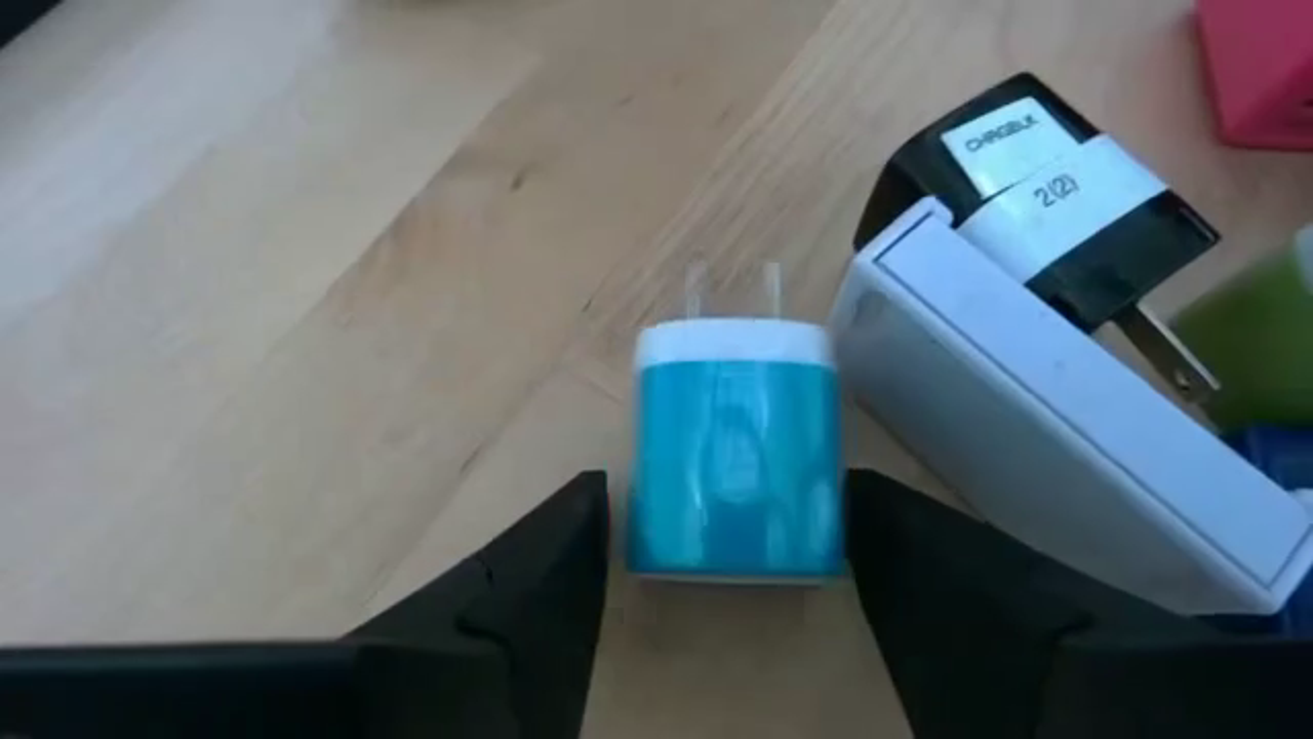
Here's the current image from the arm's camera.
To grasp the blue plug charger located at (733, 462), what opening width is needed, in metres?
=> approximately 0.028 m
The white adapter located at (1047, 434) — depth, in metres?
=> approximately 0.083 m
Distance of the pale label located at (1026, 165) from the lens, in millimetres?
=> approximately 95 mm
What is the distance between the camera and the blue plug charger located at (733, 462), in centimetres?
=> approximately 8.6 cm
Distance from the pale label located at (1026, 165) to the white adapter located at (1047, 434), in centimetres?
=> approximately 4.0 cm
